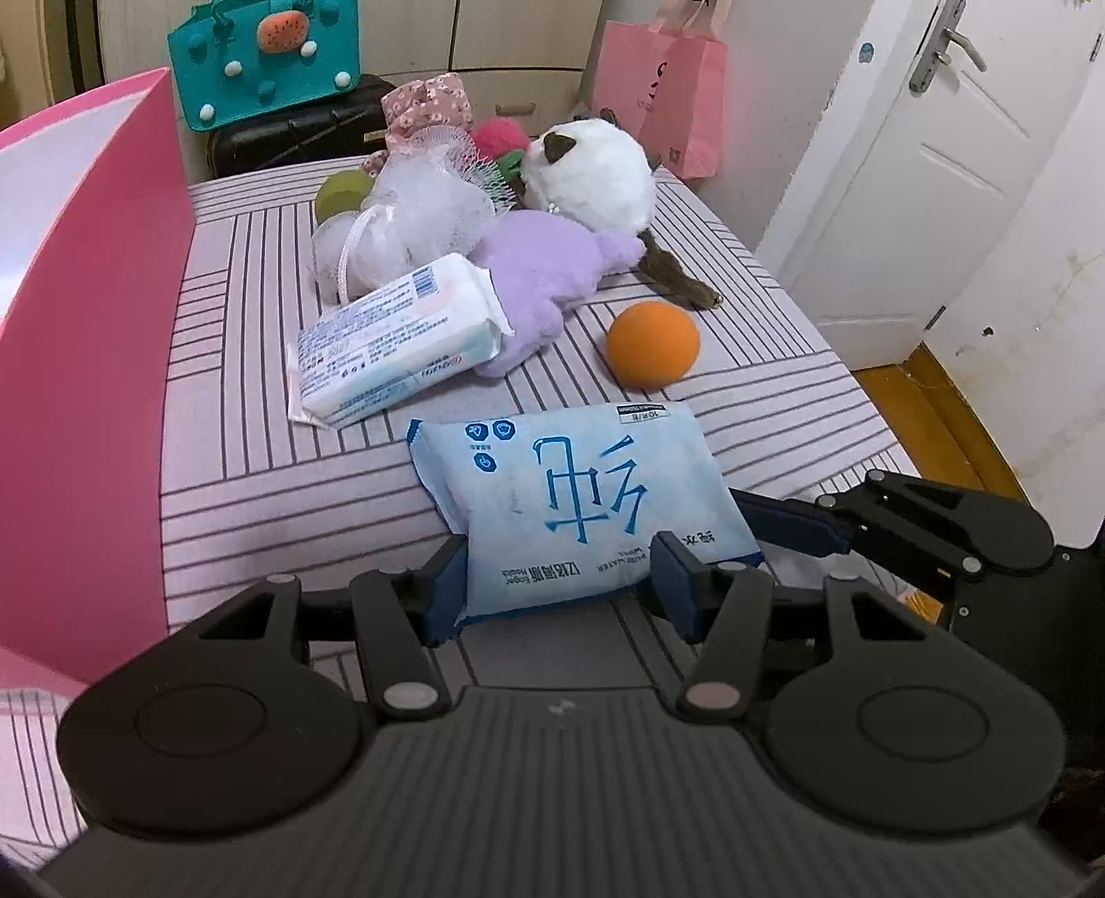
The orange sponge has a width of 2 in.
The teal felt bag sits 20 in from the camera.
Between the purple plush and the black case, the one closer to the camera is the purple plush.
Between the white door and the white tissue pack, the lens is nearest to the white tissue pack.
